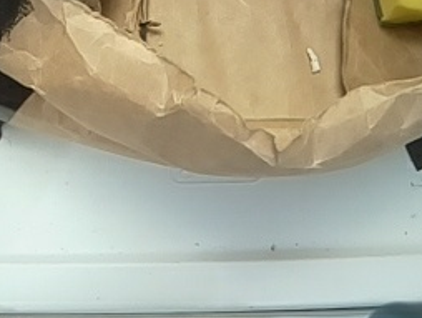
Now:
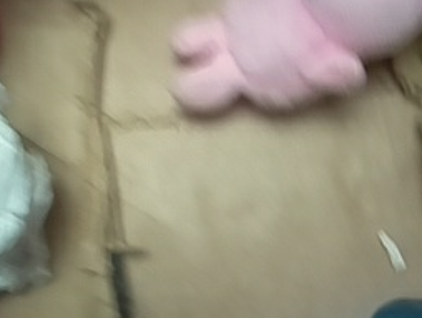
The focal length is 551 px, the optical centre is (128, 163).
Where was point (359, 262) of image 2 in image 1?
[292, 61]
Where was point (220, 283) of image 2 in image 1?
[203, 59]
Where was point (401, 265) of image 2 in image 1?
[317, 70]
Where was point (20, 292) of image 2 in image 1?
hidden
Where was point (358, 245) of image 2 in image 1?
[293, 51]
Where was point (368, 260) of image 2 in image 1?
[297, 61]
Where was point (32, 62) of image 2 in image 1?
out of view
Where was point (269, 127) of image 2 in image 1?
out of view
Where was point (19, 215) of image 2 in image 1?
out of view
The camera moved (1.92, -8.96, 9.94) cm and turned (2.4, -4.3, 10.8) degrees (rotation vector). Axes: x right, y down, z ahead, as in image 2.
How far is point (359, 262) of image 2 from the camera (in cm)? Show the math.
Match in image 1: (292, 61)
Lens distortion: small
Without the rotation = (292, 61) rotated by (-2.4, 4.3, -10.8) degrees = (316, 49)
Disparity in y = 49 - 262 = -213 px
Pixels from centre = 49 - 163 = -114 px
Depth = (focal length * move down - pixels from centre * move ahead) / disparity = (551 * (-8.96) - (-114) * 9.94) / (-213) = (-4936.96 - (-1133.16)) / (-213) = -3803.8 / (-213) = 17.9 cm
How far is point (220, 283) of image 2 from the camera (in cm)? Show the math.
Match in image 1: (203, 59)
Lens distortion: small
Without the rotation = (203, 59) rotated by (-2.4, 4.3, -10.8) degrees = (226, 65)
Disparity in y = 65 - 283 = -218 px
Pixels from centre = 65 - 163 = -98 px
Depth = (focal length * move down - pixels from centre * move ahead) / disparity = (551 * (-8.96) - (-98) * 9.94) / (-218) = (-4936.96 - (-974.12)) / (-218) = -3962.84 / (-218) = 18.2 cm
